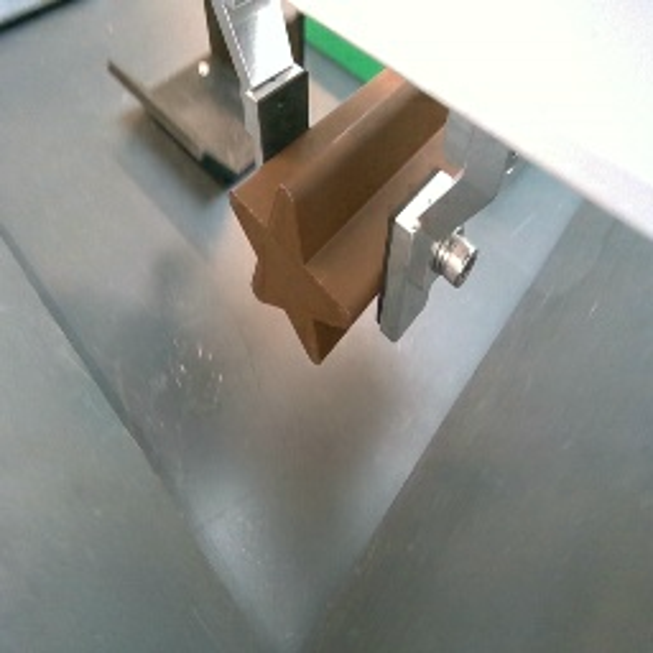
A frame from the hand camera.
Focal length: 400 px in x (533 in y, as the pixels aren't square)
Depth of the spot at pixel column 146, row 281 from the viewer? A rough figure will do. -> Approximately 11 inches.
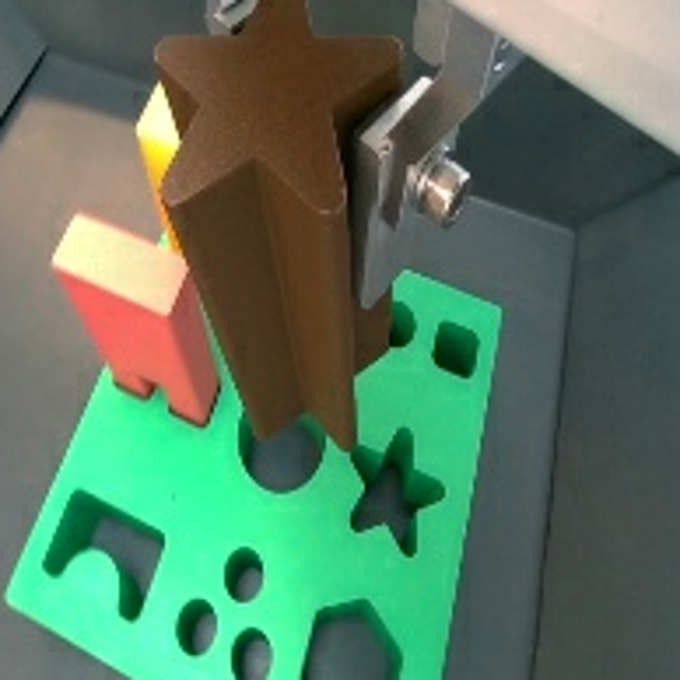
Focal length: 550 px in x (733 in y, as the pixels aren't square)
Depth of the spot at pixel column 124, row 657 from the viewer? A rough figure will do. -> Approximately 11 inches.
